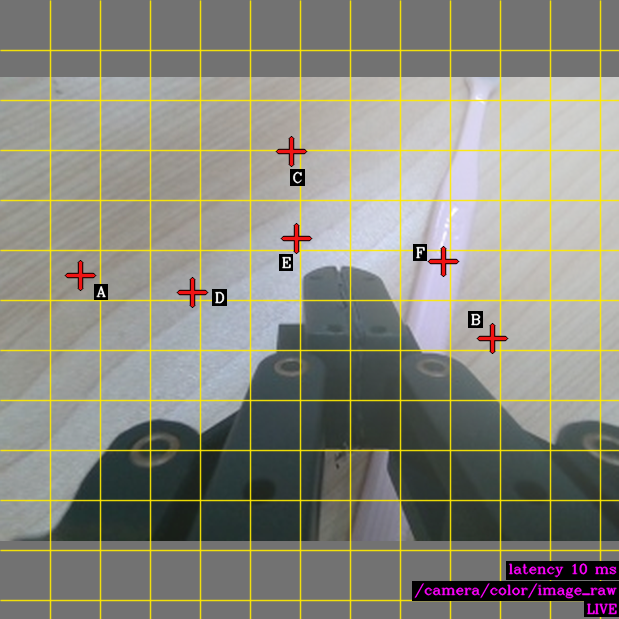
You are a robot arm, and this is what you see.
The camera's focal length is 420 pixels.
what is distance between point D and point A About 3.3 centimeters.
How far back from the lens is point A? About 12.2 centimeters.
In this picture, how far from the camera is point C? About 13.9 centimeters.
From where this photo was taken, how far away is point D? About 12.2 centimeters.
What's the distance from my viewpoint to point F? About 12.9 centimeters.
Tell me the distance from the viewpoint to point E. About 13.0 centimeters.
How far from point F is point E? About 4.6 centimeters.
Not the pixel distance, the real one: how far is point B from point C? About 8.8 centimeters.
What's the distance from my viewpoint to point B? About 12.4 centimeters.
